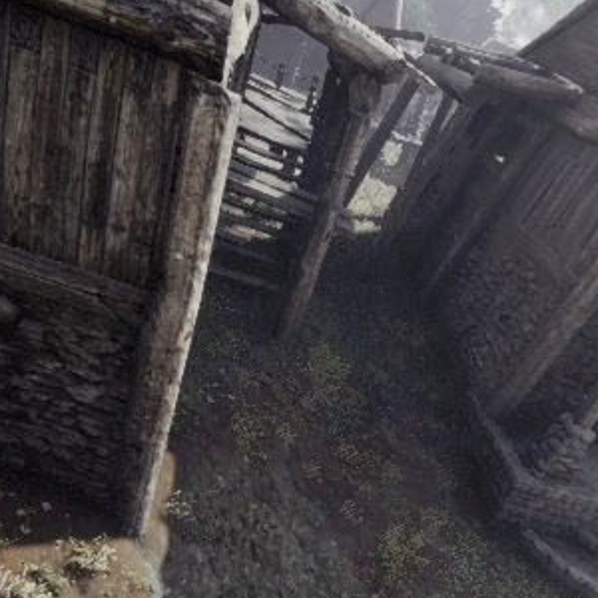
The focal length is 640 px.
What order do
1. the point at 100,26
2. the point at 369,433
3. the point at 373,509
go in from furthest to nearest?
the point at 369,433
the point at 373,509
the point at 100,26

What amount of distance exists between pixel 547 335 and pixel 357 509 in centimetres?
528

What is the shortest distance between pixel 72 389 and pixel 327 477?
573 centimetres

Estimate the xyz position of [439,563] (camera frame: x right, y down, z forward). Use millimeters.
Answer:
(2517, 4746, 10867)

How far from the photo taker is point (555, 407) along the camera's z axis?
14.1 metres

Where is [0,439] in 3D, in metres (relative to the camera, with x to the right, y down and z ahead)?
(-3.34, 1.59, 6.80)

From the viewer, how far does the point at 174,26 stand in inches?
219

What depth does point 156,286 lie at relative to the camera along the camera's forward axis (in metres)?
6.36

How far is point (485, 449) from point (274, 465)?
17.0 feet

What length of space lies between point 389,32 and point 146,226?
913 cm

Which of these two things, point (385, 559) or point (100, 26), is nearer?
point (100, 26)

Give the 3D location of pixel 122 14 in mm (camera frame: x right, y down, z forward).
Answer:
(-1418, -2174, 5512)

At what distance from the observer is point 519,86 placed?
52.2 ft

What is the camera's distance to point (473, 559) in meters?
11.2

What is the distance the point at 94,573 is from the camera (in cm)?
677

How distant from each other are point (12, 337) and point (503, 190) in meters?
13.3

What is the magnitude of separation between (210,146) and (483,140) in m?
14.1

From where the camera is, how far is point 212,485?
8.94 metres

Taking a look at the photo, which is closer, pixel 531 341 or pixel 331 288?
pixel 531 341

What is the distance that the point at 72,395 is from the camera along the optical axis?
680 cm

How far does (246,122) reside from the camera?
52.2 ft

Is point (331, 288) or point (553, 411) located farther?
point (331, 288)

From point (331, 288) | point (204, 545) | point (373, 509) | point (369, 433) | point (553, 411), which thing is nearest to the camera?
point (204, 545)
